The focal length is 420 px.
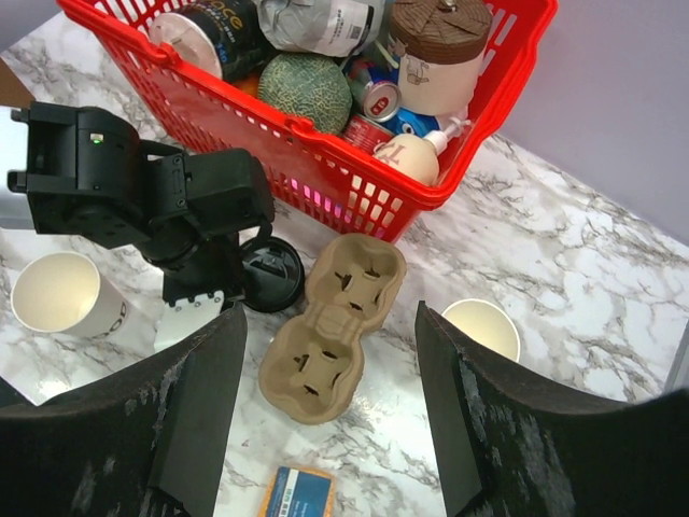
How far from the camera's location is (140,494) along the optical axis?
74mm

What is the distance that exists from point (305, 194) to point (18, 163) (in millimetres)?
326

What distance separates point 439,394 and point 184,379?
0.214ft

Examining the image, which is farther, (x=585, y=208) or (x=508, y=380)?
(x=585, y=208)

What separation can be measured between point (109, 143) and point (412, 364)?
425 millimetres

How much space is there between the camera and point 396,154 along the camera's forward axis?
506 mm

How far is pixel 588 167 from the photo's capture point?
652 millimetres

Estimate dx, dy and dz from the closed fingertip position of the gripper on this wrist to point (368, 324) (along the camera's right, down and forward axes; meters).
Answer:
(0.029, 0.048, 0.302)

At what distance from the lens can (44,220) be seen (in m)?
0.261

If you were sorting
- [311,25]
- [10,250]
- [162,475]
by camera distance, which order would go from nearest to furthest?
1. [162,475]
2. [311,25]
3. [10,250]

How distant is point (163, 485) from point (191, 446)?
0.048 ft

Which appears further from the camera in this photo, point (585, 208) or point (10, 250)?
point (585, 208)

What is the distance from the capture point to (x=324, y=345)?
486 millimetres

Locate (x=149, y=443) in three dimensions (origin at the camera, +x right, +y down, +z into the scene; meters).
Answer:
(-0.036, 0.033, 0.077)

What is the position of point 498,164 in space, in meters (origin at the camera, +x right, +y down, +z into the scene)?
(0.243, -0.155, 0.676)

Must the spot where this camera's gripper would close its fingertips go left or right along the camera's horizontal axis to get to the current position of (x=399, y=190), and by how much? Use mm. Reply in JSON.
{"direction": "right", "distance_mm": 52}

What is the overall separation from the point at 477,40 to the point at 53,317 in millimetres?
551

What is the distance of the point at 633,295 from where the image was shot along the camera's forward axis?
0.610m

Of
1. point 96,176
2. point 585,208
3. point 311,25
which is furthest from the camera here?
point 585,208

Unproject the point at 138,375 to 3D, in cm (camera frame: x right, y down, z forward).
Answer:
(-4.4, 2.4, 8.7)

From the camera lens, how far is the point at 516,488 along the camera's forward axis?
6.8 cm

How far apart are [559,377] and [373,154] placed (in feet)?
1.264

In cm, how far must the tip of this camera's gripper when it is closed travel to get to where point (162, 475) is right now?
7.8

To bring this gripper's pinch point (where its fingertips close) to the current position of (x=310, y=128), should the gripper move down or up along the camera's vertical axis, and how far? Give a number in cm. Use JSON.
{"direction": "up", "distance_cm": 13.8}

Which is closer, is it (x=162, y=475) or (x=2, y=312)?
(x=162, y=475)

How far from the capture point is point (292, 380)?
48.7 cm

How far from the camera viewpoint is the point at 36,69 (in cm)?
67.0
